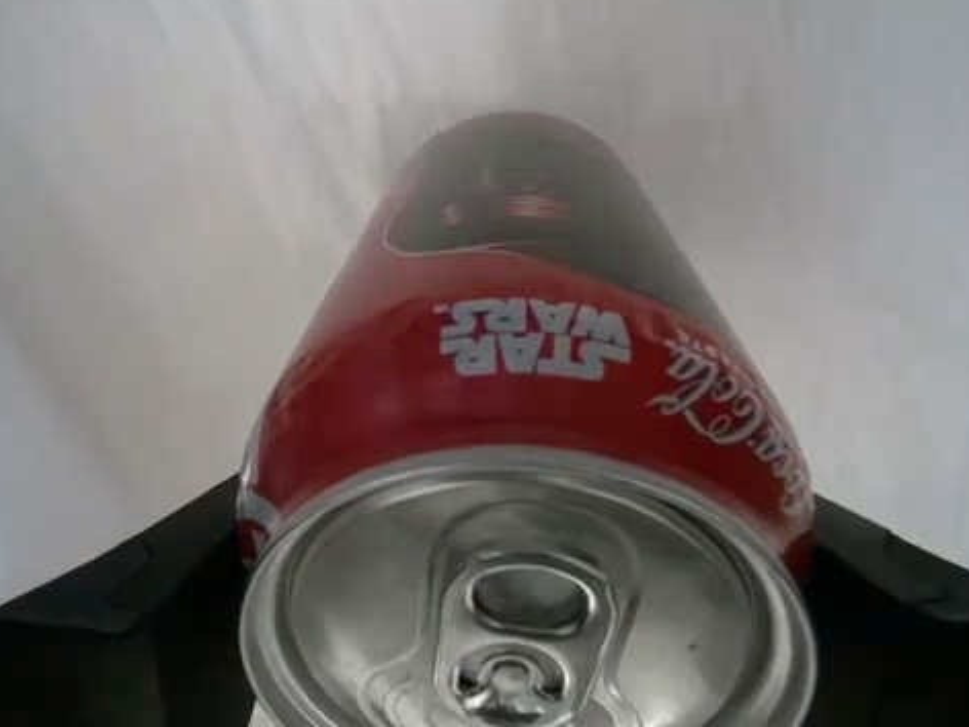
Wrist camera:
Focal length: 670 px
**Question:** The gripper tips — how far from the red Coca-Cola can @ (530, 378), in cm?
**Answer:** Measured at the fingertips, my distance to the red Coca-Cola can @ (530, 378) is 5 centimetres.

